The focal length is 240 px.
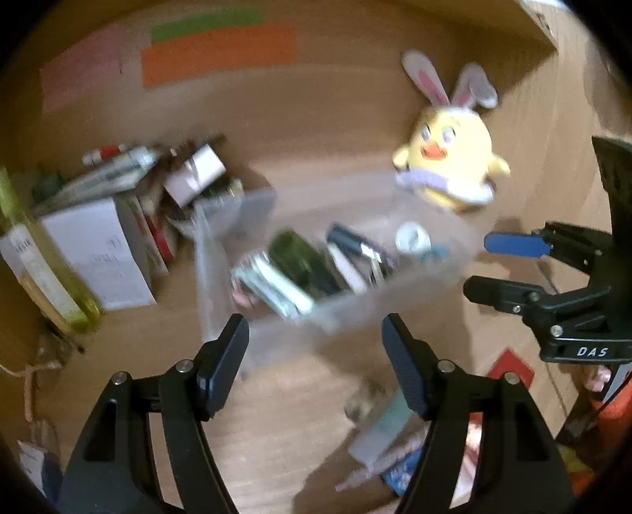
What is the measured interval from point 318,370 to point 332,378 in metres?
0.01

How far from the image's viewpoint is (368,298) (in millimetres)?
166

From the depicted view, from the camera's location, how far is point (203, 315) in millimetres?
139

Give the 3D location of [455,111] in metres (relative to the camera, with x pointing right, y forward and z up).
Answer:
(0.217, 0.283, 0.226)

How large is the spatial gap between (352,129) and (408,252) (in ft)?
0.74

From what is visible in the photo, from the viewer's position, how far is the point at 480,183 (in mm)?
303

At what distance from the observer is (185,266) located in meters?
0.27

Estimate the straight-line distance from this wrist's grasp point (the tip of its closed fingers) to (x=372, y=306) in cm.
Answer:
6.6

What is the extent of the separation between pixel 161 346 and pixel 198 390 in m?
0.18

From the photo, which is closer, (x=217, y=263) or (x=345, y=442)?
(x=345, y=442)

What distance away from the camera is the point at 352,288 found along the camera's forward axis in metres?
0.24

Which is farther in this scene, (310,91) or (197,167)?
(310,91)

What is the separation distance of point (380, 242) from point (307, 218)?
3.95 inches

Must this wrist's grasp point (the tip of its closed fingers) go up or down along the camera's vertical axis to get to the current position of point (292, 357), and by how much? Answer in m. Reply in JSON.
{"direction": "down", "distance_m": 0.052}

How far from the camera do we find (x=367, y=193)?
30.7 centimetres

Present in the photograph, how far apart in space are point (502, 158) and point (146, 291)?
561 mm

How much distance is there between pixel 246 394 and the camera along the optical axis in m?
0.17

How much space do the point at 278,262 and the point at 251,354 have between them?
100mm

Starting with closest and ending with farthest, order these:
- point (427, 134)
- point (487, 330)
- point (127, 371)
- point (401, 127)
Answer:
point (127, 371) → point (487, 330) → point (427, 134) → point (401, 127)

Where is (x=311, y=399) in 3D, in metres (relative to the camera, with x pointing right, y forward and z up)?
(-0.003, 0.172, -0.115)

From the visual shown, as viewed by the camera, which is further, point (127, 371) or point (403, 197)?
point (403, 197)

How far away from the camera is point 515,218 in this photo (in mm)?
317

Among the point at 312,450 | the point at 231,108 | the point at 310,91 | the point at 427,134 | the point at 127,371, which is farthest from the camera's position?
the point at 427,134

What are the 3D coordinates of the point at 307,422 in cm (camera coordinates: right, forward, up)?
(-0.6, 15.8, -12.9)

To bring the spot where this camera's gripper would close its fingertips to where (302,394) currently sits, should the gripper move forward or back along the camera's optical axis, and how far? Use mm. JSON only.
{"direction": "forward", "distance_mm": 45}

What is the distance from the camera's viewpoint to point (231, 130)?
29.0 cm

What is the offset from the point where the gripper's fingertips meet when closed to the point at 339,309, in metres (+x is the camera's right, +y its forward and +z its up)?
(0.016, 0.027, 0.000)
